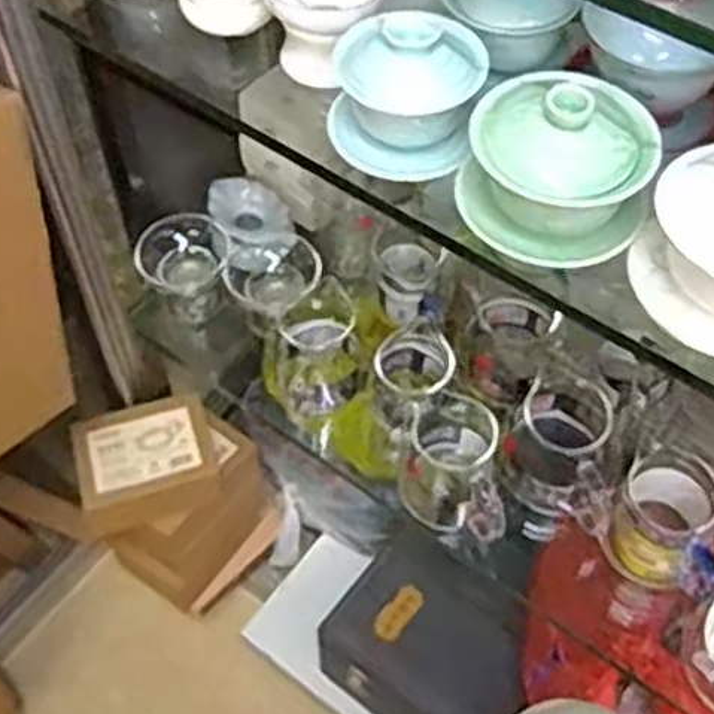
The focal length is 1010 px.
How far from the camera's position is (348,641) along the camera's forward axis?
1040 millimetres

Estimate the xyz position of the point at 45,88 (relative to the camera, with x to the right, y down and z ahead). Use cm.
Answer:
(-23.3, -20.2, 75.0)

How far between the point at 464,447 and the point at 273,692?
43.7 cm

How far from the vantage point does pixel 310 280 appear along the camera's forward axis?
35.43 inches

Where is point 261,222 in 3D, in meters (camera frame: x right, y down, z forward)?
(-0.093, -0.134, 0.992)

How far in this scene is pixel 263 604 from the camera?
120.0cm

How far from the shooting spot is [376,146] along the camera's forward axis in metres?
0.574

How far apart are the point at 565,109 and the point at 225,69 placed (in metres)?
0.296

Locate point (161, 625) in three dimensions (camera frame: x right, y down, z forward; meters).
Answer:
(-0.218, 0.296, 1.210)

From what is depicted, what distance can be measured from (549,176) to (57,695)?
3.047 feet

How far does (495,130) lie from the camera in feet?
1.659

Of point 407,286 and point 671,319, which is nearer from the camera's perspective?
point 671,319

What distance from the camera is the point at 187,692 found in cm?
117.2

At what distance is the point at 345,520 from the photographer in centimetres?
114.0

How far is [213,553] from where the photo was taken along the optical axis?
119.6cm

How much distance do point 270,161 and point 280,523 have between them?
0.448 m

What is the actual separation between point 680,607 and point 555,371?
217 millimetres

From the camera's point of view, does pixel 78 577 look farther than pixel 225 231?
Yes

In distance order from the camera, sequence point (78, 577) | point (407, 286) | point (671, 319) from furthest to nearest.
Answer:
point (78, 577), point (407, 286), point (671, 319)

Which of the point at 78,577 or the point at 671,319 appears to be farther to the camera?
the point at 78,577

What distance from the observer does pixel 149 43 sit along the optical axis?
724 millimetres

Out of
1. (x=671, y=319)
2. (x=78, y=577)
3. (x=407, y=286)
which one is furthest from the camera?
(x=78, y=577)

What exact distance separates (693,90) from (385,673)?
0.681m
